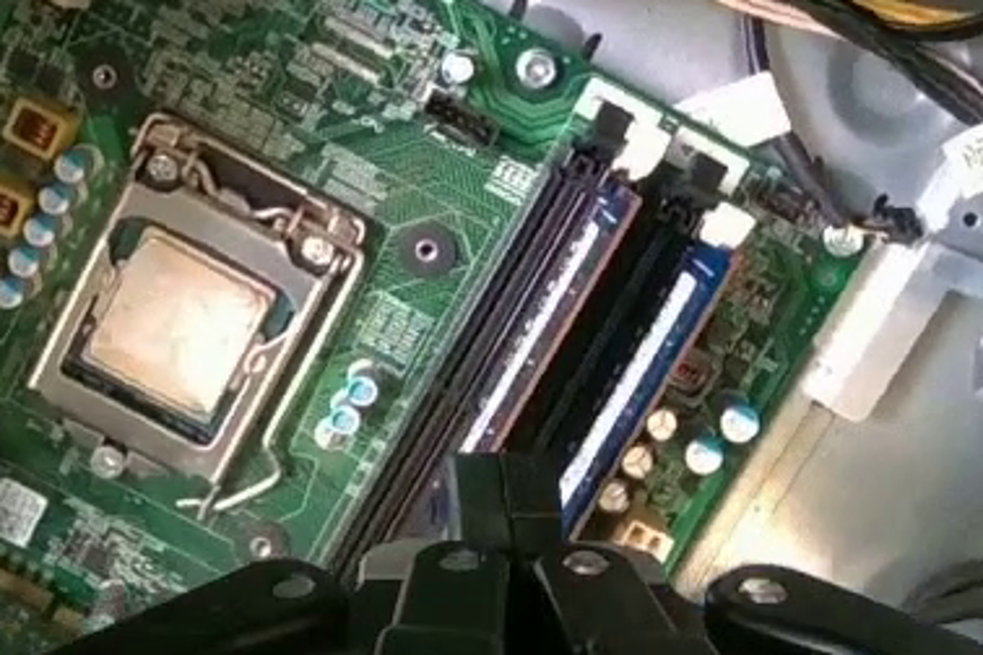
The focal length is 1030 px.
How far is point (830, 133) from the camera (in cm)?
21.8
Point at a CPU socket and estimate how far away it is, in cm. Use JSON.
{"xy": [222, 271], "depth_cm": 21.0}
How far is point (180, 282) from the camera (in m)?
0.209
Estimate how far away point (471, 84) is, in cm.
20.8
